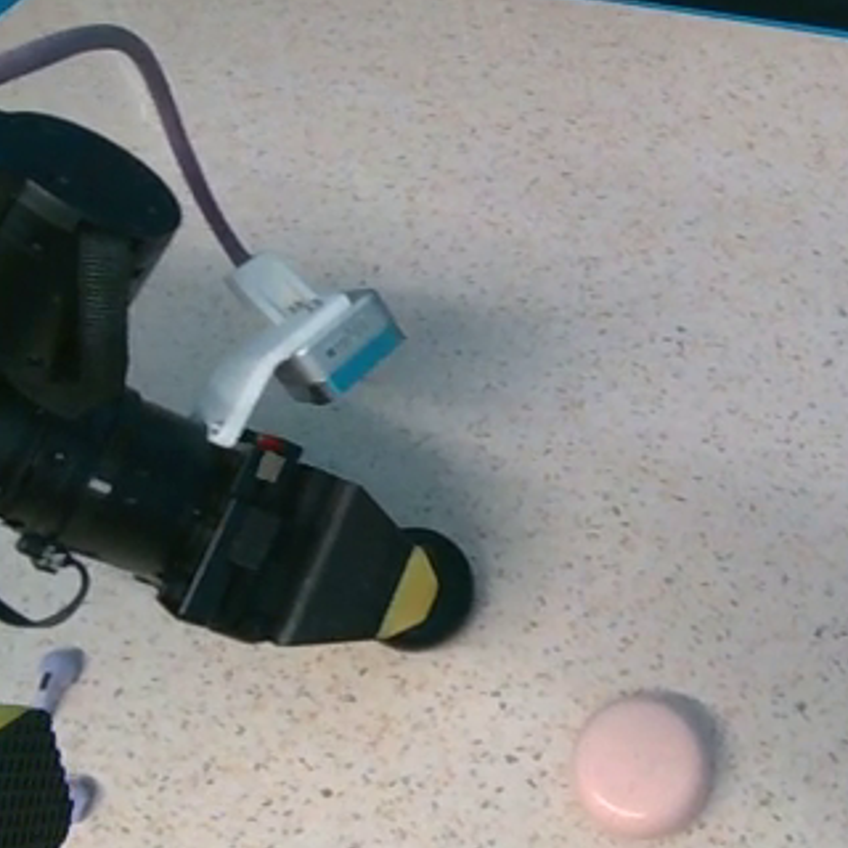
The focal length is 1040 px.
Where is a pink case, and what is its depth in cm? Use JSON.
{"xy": [645, 761], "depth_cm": 36.3}
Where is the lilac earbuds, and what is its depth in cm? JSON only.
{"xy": [59, 669], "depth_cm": 42.5}
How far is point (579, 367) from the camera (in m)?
0.503
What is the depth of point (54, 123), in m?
0.299
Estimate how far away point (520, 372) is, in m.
0.505
